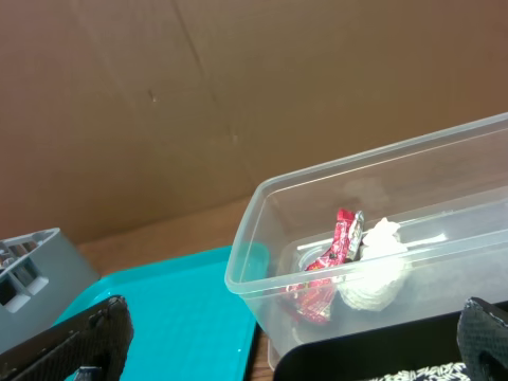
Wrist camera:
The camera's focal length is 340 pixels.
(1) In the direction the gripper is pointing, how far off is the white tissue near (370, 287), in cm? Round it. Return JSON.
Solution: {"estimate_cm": 12}
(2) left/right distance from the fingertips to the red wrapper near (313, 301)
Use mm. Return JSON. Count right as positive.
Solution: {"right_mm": 14}
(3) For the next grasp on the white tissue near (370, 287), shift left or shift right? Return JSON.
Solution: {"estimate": "right"}
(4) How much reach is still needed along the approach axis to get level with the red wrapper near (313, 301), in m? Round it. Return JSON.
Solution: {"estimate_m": 0.12}
